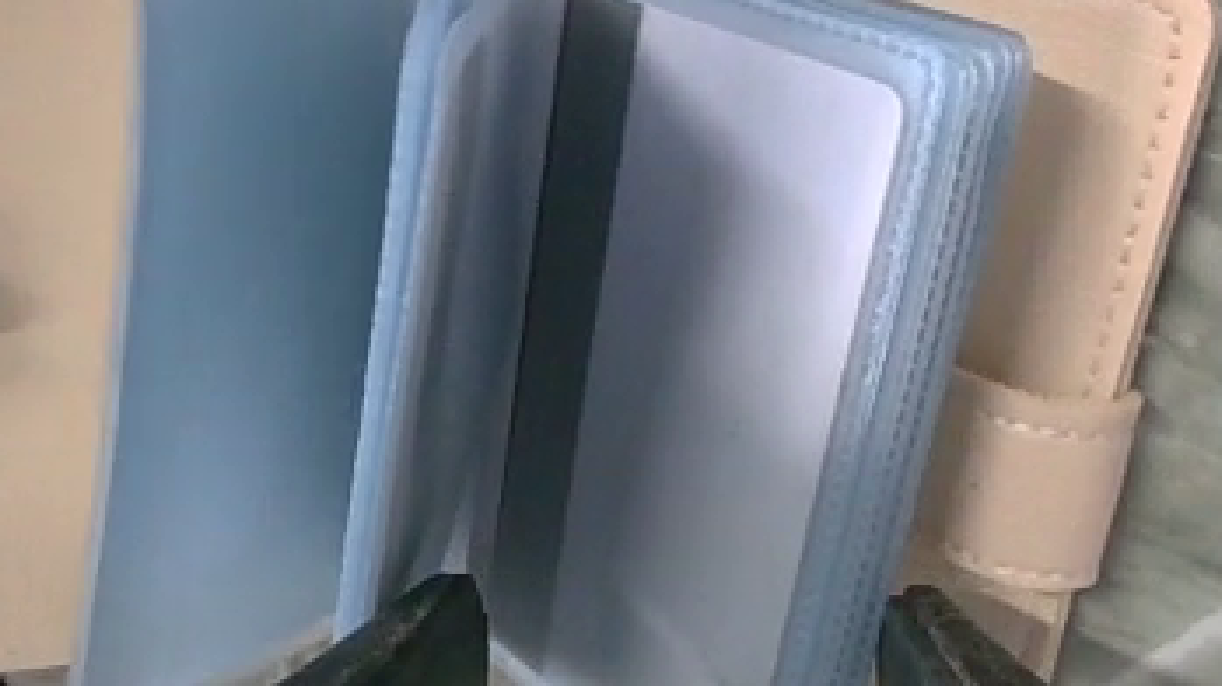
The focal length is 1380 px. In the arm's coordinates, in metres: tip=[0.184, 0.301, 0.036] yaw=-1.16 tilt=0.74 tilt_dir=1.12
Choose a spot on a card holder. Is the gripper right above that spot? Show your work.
Card holder: at (554, 246)
Where the gripper would land: (705, 593)
Gap right in the picture ≈ -0.021 m
Gap up in the picture ≈ 0.035 m
Picture right, in the arm's axes = (cos(yaw), sin(yaw)) = (cos(-1.16), sin(-1.16)) = (0.399, -0.917)
Picture up, in the arm's axes = (-sin(yaw), cos(yaw)) = (0.917, 0.399)
Move = gap right × picture right + gap up × picture up = -0.021 × (0.399, -0.917) + 0.035 × (0.917, 0.399) = (0.024, 0.033) m
Goal = tip + move = (0.184, 0.301) + (0.024, 0.033) = (0.208, 0.334) m
Length of the move = √(0.024² + 0.033²) = 0.041 m
Lined up (within 0.02 m)? 0.041 ≥ 0.02, so no
